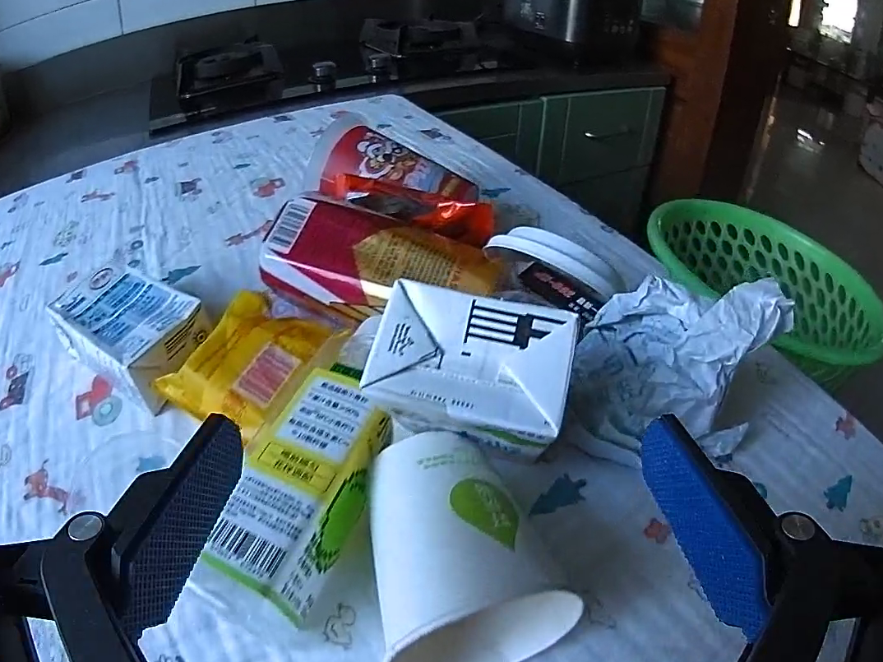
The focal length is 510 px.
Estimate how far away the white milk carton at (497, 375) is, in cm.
16.3
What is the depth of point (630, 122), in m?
1.097
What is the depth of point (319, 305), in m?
0.283
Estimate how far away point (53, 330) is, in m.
0.302
